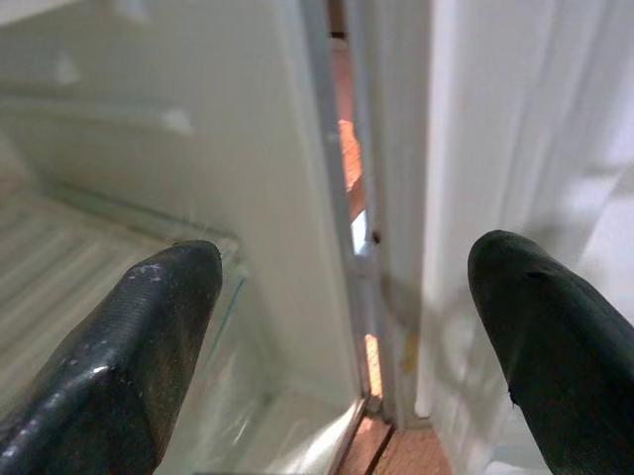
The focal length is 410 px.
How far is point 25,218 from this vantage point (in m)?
0.337

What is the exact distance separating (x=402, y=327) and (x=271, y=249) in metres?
0.114

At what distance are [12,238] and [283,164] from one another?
0.241m

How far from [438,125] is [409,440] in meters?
0.385

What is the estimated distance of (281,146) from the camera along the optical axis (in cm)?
22.9

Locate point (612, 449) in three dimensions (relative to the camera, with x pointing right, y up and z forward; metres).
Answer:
(0.042, -0.031, 0.059)

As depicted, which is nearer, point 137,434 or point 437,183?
point 137,434

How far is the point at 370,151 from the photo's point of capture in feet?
0.681

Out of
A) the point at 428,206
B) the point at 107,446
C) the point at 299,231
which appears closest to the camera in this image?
the point at 107,446

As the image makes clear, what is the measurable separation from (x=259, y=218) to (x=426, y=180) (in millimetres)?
121

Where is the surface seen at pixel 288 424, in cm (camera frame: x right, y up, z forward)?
(-3.4, -19.7, 42.6)

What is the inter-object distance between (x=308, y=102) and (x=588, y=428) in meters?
0.178

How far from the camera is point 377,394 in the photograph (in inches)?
15.92

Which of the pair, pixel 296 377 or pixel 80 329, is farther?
pixel 296 377

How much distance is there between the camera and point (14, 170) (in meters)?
0.389

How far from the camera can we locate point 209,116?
0.233 m

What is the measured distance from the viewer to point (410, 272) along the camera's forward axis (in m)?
0.260

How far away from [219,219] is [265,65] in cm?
13.4

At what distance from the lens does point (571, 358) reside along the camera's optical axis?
65 millimetres

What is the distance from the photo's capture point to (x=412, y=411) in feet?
1.341

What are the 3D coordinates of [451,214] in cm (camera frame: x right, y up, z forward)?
(7.2, 1.3, 22.3)

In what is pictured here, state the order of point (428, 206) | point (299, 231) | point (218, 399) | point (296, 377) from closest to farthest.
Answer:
1. point (428, 206)
2. point (299, 231)
3. point (218, 399)
4. point (296, 377)

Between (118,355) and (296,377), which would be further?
(296,377)
